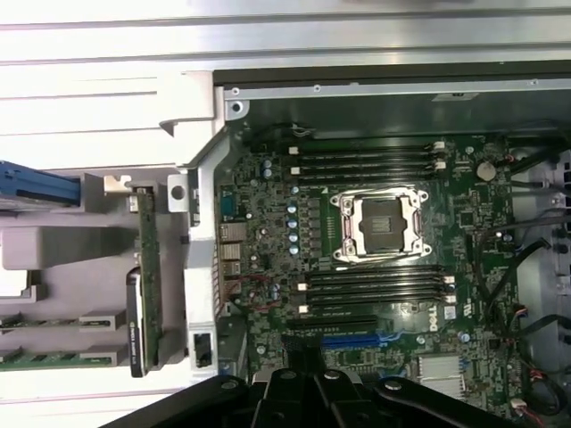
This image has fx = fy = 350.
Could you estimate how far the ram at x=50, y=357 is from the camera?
The ram at x=50, y=357 sits about 13.9 in away.
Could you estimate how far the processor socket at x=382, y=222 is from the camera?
The processor socket at x=382, y=222 sits about 14.2 in away.
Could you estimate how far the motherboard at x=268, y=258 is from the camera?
The motherboard at x=268, y=258 sits about 14.0 in away.
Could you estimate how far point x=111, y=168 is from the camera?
Point x=111, y=168 sits about 14.9 in away.
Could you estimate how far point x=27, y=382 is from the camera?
Point x=27, y=382 sits about 14.4 in away.
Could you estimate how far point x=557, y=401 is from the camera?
Point x=557, y=401 sits about 13.9 in away.
